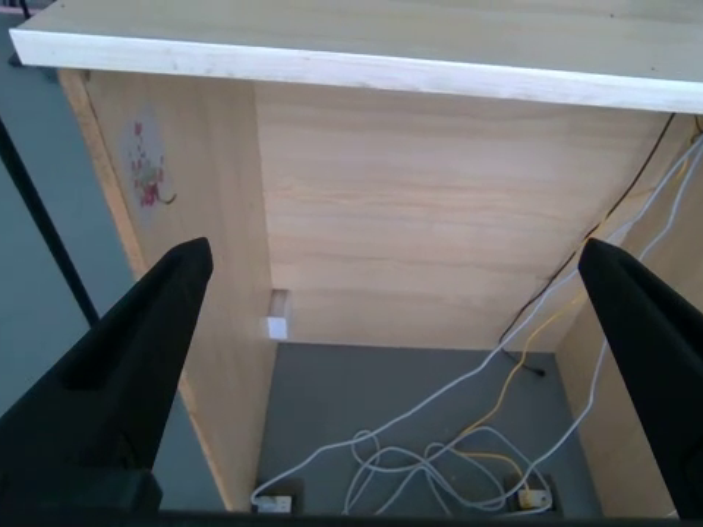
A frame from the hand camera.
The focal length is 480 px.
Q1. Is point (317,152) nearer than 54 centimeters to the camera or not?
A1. Nope.

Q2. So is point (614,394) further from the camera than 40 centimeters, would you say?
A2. Yep.

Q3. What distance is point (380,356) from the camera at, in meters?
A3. Approximately 1.256 meters.

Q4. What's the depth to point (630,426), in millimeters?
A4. Roughly 973 millimeters from the viewpoint.

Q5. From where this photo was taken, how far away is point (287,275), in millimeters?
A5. Depth: 1098 millimeters.

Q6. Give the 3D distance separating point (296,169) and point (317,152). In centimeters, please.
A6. Best guess: 5.1 centimeters.

